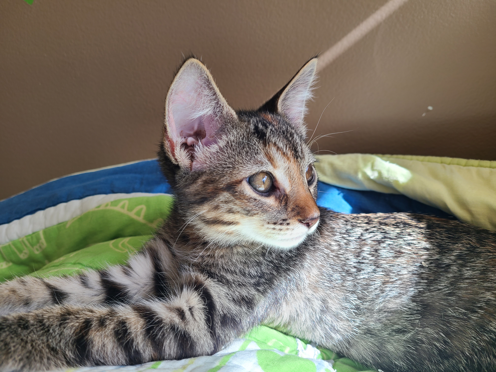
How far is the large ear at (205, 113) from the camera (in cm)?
24.5
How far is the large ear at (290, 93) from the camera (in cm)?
27.7
